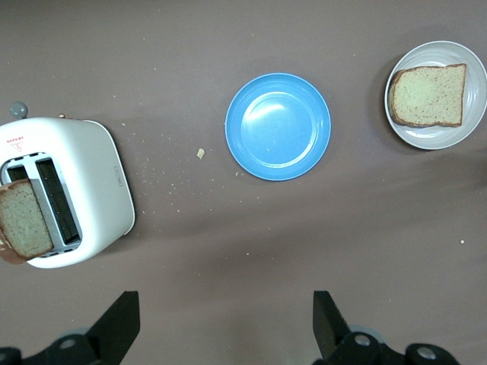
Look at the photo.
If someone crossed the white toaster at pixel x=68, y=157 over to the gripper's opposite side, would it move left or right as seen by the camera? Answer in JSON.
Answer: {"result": "right"}
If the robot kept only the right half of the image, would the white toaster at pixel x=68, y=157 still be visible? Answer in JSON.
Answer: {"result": "no"}
